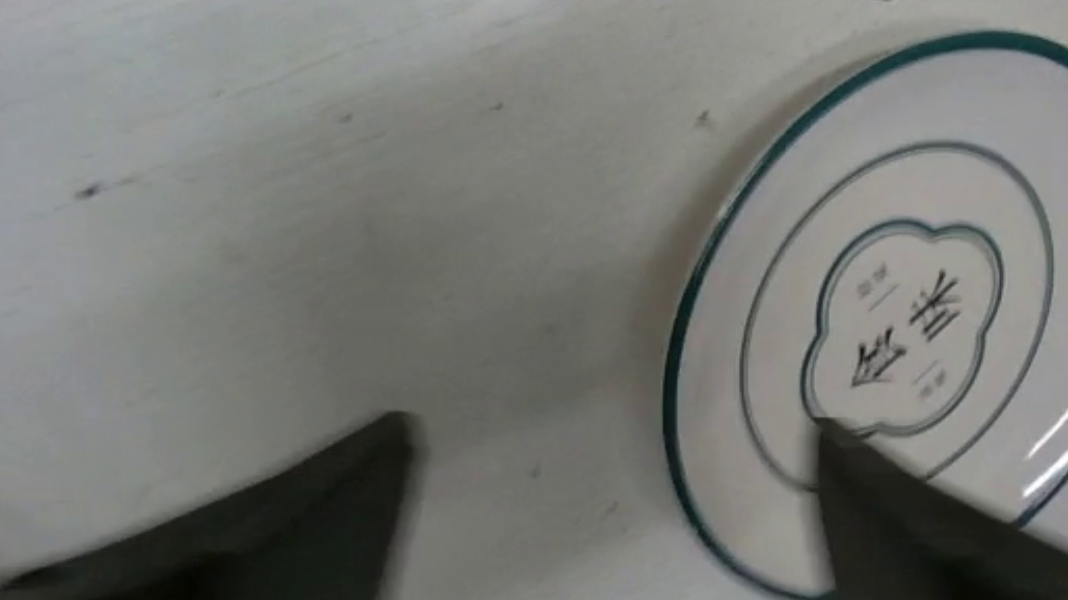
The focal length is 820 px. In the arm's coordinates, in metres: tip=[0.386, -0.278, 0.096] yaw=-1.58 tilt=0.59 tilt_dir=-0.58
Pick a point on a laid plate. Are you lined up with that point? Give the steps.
Laid plate: at (927, 273)
Where the gripper would land: (520, 297)
Error right in the image ≈ 0.126 m
Error up in the image ≈ -0.005 m, ignoring height (the point only appears above the landing spot because of the viewpoint)
Image right, in the arm's axes = (cos(yaw), sin(yaw)) = (cos(-1.58), sin(-1.58)) = (-0.009, -1.000)
Image up, in the arm's axes = (-sin(yaw), cos(yaw)) = (1.000, -0.009)
Move = error right · image right + error up · image up = 0.126 · (-0.009, -1.000) + (-0.005) · (1.000, -0.009) = (-0.006, -0.126) m
New position = tip + move = (0.386, -0.278) + (-0.006, -0.126) = (0.380, -0.404) m
Distance to move = √((-0.006)² + (-0.126)²) = 0.126 m
Lined up (within 0.02 m)? 0.126 ≥ 0.02, so no
